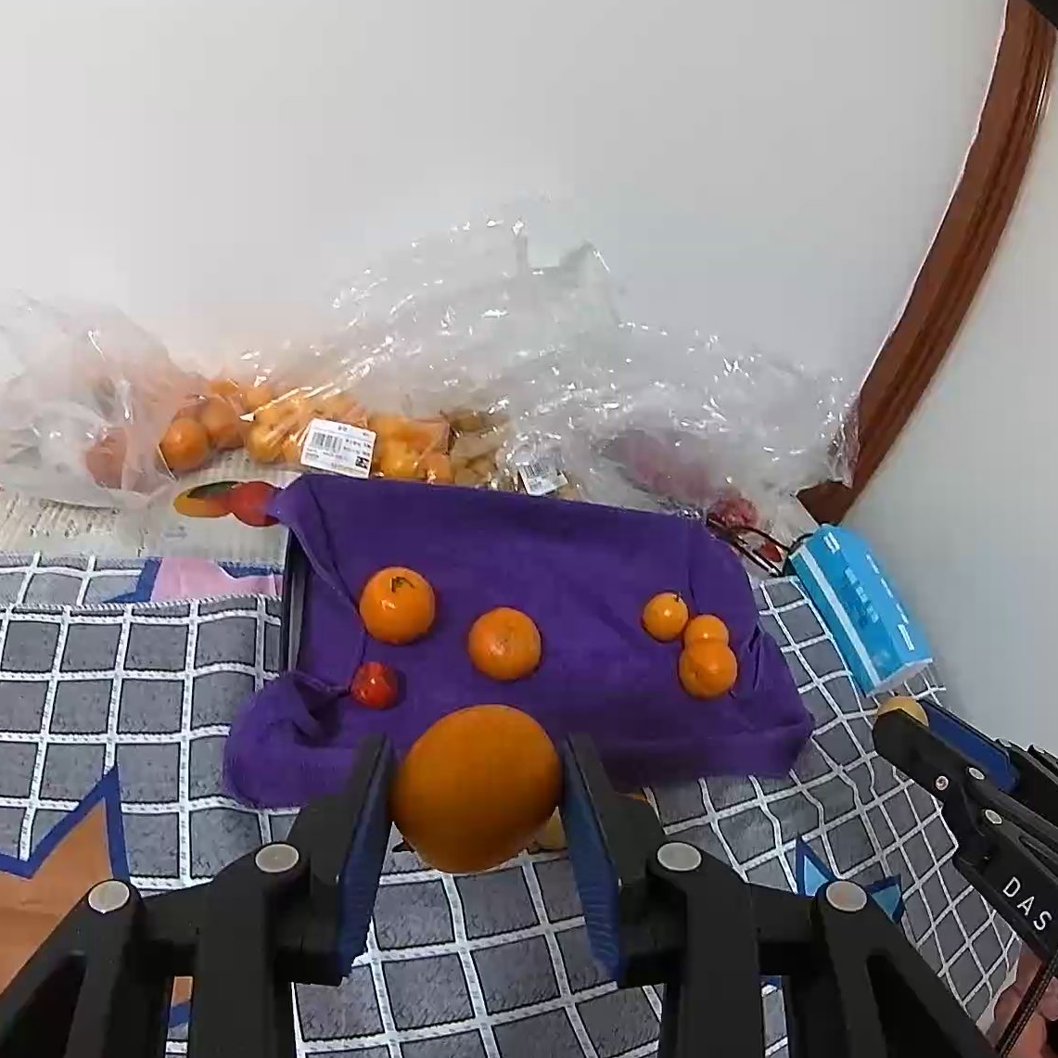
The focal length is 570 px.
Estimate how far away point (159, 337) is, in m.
0.39
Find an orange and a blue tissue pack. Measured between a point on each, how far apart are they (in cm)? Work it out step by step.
Orange: pixel (477, 783), depth ≈ 10.0 cm
Blue tissue pack: pixel (873, 632), depth ≈ 40.4 cm
Offset in the image plane ≈ 34.2 cm
Depth offset = 40.4 - 10.0 = 30.4 cm
Distance = √(offset in the image plane² + depth offset²) = √(34.2² + 30.4²) = 45.8 cm
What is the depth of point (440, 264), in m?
0.34
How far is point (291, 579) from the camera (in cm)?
31.4
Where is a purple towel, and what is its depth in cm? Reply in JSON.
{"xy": [579, 566], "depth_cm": 42.0}
